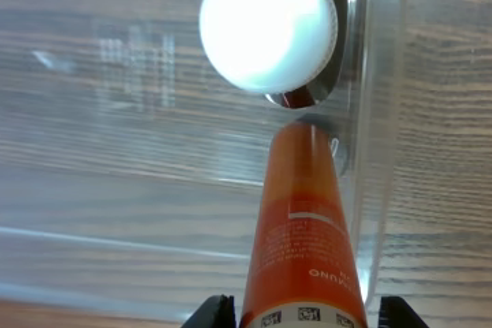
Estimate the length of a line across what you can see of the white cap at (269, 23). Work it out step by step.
Actual size ≈ 3.1 cm
Edges: (200, 23), (336, 23)
Size in pixels = 336 − 200 = 136 px
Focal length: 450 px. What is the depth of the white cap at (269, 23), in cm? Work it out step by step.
Distance = focal length × actual size ÷ size in pixels = 450 × 3.1 ÷ 136 = 10.3 cm
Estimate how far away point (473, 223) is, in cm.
22.1
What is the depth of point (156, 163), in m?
0.238
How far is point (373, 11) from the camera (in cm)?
20.2
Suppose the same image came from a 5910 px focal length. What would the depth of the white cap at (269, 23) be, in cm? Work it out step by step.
Distance = focal length × actual size ÷ size in pixels = 5910 × 3.1 ÷ 136 = 134.7 cm
